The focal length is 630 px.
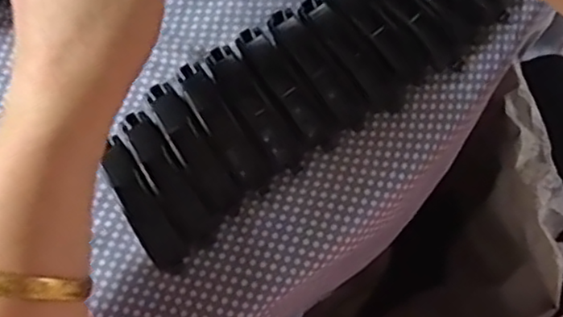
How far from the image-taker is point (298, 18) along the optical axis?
33.8 centimetres

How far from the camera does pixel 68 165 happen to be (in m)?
0.255

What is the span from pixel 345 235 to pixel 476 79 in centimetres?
11.1

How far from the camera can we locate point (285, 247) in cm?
32.2

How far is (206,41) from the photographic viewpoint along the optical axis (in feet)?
1.157

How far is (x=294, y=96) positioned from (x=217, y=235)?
3.18 inches

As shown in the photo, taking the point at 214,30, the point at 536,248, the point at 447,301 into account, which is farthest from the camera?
the point at 447,301

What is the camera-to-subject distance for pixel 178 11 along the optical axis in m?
0.360

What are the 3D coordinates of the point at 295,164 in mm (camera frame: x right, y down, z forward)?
(8, 3, 331)

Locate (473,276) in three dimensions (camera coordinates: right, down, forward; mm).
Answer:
(190, 117, 608)

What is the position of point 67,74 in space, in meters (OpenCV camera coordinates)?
(-0.077, -0.031, 0.244)

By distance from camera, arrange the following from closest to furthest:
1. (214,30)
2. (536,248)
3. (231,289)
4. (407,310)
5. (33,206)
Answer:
(33,206)
(231,289)
(214,30)
(536,248)
(407,310)

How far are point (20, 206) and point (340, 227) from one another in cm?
14.6

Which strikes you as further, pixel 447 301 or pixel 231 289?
pixel 447 301

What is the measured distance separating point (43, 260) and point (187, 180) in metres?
0.082

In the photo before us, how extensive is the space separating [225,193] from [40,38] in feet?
0.384

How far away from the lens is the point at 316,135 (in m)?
0.331

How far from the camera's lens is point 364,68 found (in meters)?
0.328

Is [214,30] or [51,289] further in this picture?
[214,30]

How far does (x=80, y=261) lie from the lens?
0.274m

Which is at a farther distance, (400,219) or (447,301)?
(447,301)

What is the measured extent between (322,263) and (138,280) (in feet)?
0.296

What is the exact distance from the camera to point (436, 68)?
13.18 inches
